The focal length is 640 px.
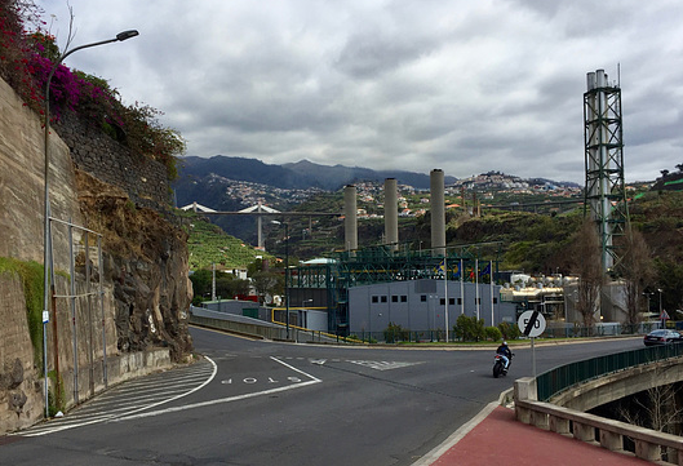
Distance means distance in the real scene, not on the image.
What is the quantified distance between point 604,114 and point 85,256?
69.8 meters

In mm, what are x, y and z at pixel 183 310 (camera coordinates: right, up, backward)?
(-8461, -4152, -34033)

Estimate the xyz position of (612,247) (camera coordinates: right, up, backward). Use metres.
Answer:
(31.55, -1.63, -75.26)

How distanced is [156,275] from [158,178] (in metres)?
5.88

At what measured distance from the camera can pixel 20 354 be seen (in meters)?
13.6

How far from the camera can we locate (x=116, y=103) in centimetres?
3018

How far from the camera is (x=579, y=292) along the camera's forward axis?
67.3 m

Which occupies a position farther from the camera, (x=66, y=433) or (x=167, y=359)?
(x=167, y=359)

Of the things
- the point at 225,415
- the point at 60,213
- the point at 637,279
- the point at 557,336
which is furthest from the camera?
the point at 637,279

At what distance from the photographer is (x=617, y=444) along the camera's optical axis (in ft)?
38.7

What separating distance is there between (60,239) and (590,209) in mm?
71266

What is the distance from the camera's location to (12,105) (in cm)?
1790

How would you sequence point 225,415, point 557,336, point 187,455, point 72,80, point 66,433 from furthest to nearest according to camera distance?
point 557,336
point 72,80
point 225,415
point 66,433
point 187,455

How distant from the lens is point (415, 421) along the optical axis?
1507cm

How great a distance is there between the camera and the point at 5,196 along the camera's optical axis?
50.7 ft

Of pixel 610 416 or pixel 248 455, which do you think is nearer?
pixel 248 455

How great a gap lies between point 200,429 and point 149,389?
8.58 metres

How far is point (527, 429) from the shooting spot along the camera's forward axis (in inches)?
538

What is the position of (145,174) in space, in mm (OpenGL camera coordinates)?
(-9857, 2918, -31657)

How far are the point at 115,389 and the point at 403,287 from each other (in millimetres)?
48095

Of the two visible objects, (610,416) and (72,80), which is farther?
(610,416)

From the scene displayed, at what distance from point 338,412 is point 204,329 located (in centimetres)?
4846

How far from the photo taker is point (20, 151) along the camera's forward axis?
57.4ft
